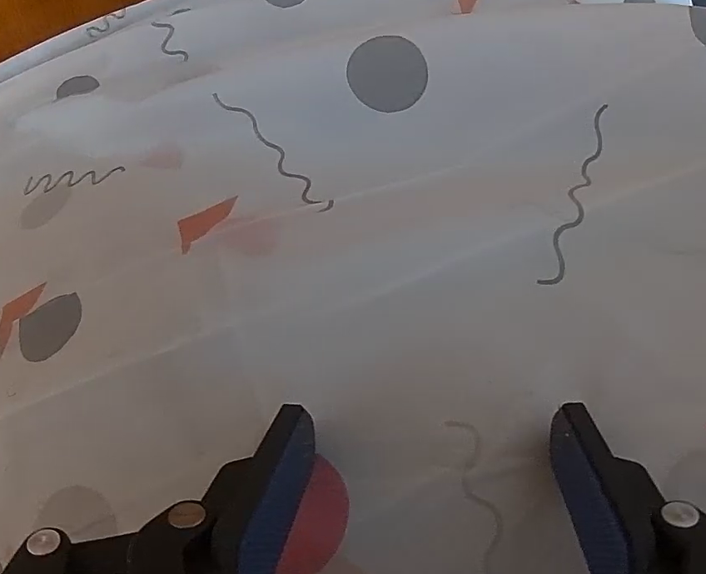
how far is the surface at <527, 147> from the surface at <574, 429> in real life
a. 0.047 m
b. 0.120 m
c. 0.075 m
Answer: b.
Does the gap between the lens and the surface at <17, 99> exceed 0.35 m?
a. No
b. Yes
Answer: a.
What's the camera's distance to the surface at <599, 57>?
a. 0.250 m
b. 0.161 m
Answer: b.
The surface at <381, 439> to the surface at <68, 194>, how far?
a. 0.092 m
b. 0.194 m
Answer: b.
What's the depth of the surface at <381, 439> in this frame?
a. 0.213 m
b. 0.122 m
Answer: b.
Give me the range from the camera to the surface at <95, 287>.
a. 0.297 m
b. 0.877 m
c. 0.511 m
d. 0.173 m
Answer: d.
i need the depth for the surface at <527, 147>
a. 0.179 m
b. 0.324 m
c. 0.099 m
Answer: a.
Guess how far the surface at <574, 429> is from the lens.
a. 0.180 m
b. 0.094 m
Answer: b.
